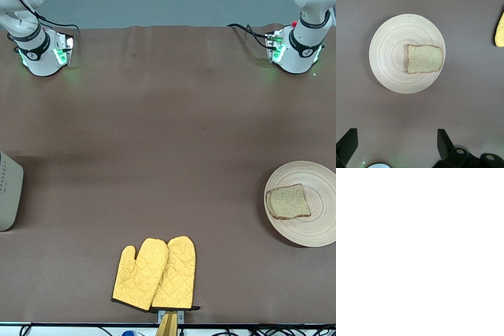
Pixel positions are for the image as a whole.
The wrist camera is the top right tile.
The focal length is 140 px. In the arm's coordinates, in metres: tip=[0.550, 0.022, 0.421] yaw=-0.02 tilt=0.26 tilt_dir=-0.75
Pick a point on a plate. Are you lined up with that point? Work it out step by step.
Plate: at (389, 56)
Where the gripper would land: (383, 76)
Error right in the picture ≈ 0.027 m
Error up in the picture ≈ 0.076 m
Picture right, in the arm's axes = (cos(yaw), sin(yaw)) = (cos(-0.02), sin(-0.02)) = (1.000, -0.020)
Picture up, in the arm's axes = (-sin(yaw), cos(yaw)) = (0.020, 1.000)
Move = error right * picture right + error up * picture up = 0.027 * (1.000, -0.020) + 0.076 * (0.020, 1.000) = (0.029, 0.075) m
Goal = tip + move = (0.550, 0.022) + (0.029, 0.075) = (0.579, 0.097) m
Length of the move = sqrt(0.029^2 + 0.075^2) = 0.080 m
Lined up (within 0.02 m)? 0.080 >= 0.02, so no
